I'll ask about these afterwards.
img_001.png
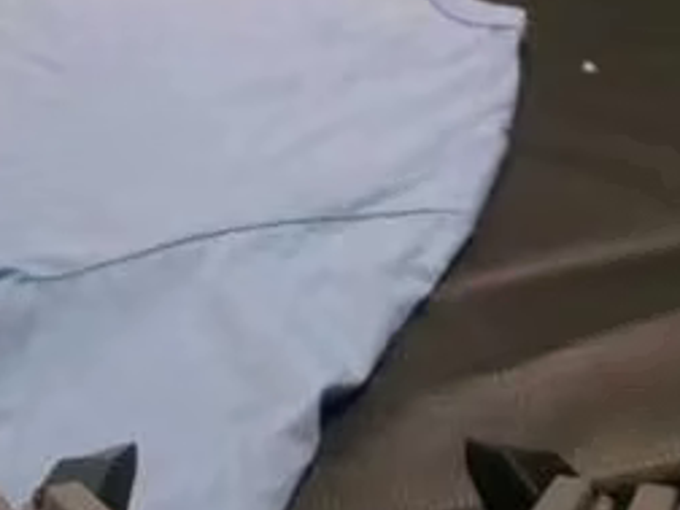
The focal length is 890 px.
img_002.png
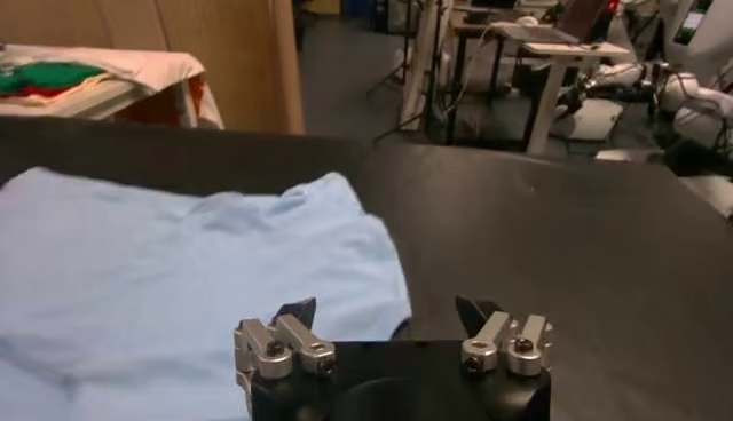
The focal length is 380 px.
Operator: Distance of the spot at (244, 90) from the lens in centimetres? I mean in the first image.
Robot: Approx. 40.5 cm.
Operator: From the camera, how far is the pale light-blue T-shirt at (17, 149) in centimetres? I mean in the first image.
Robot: Approx. 38.6 cm.
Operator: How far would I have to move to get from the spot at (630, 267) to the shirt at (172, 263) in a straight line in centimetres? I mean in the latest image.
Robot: Approx. 50.3 cm.
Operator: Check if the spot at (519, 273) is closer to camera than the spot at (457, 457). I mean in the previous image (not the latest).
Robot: No.
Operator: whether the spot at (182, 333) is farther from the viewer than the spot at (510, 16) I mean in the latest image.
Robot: No.
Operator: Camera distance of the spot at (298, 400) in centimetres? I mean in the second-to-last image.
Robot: Approx. 28.0 cm.
